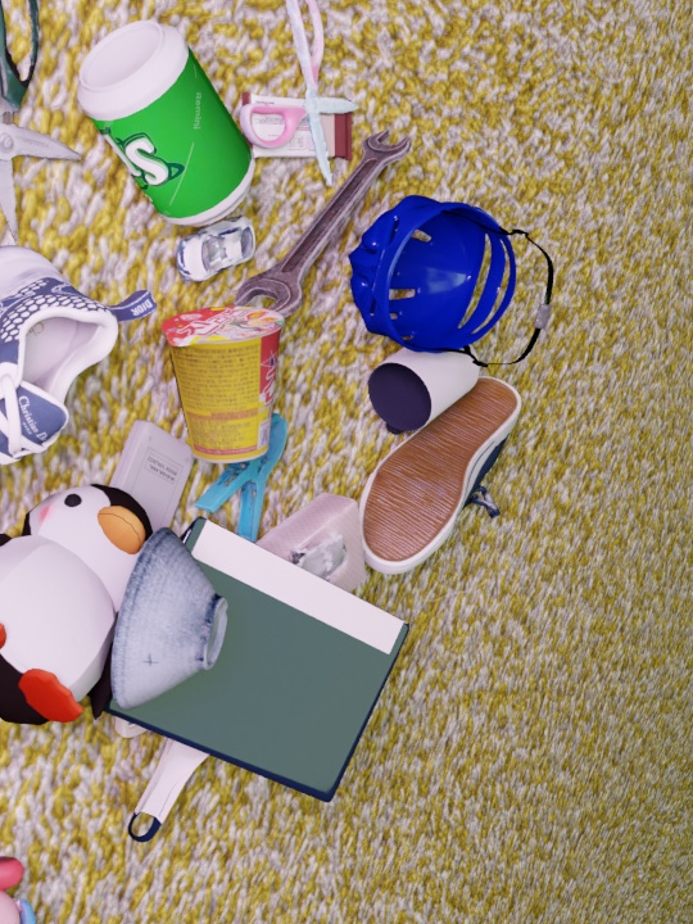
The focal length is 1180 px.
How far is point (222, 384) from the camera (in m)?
0.926
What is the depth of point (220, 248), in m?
0.975
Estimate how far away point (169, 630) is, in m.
0.834
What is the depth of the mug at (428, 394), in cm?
125.1
